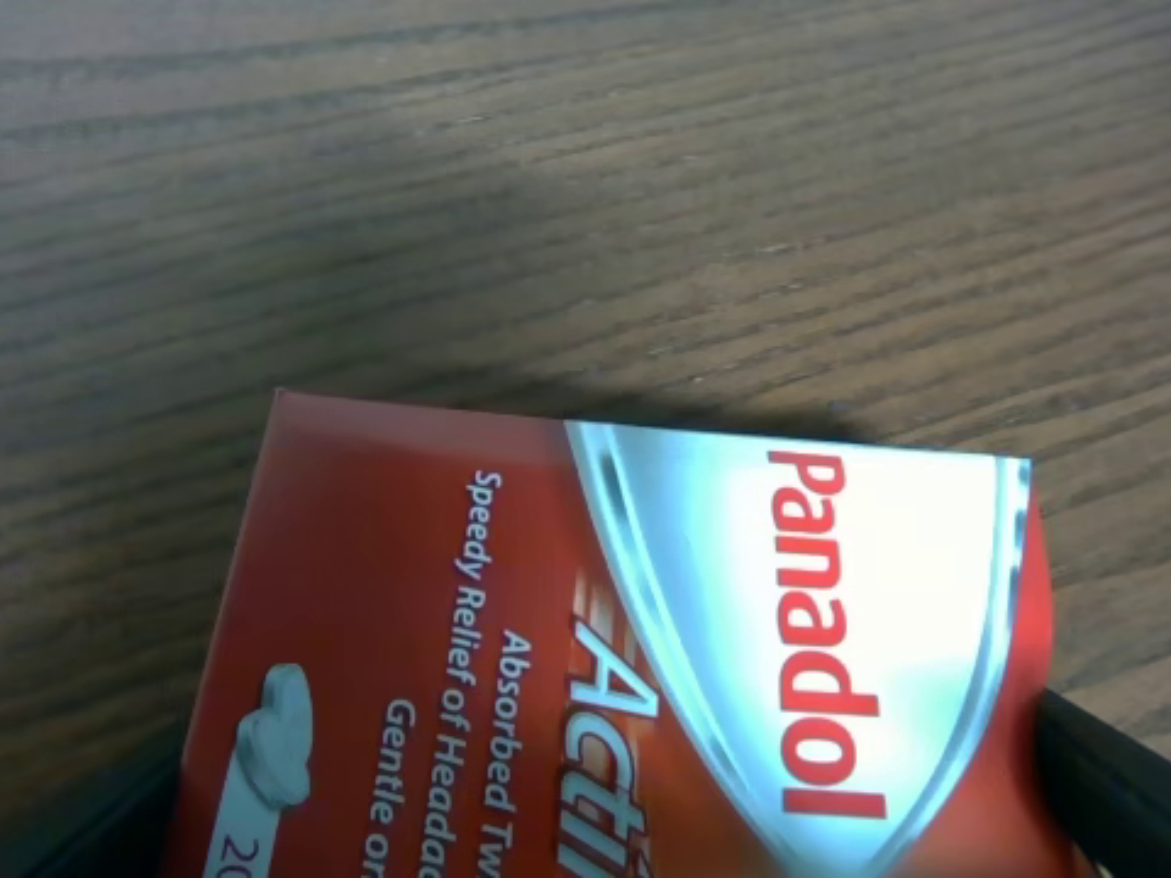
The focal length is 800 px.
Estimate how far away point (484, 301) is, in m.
0.13
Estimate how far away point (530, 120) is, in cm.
14.7
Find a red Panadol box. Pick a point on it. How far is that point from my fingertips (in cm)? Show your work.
Where the fingertips would meet: at (600, 722), depth: about 9.5 cm
Red Panadol box: at (615, 649), depth: about 7.8 cm
Forward = object depth - fingertip depth = 7.8 - 9.5 = -1.7 cm
Right of the fingertips: about 0.2 cm
Down from the fingertips: about -1.3 cm
Distance = sqrt(forward^2 + right^2 + down^2) = sqrt((-1.7)^2 + 0.2^2 + (-1.3)^2) = 2.1 cm
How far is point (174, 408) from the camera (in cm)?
11.7
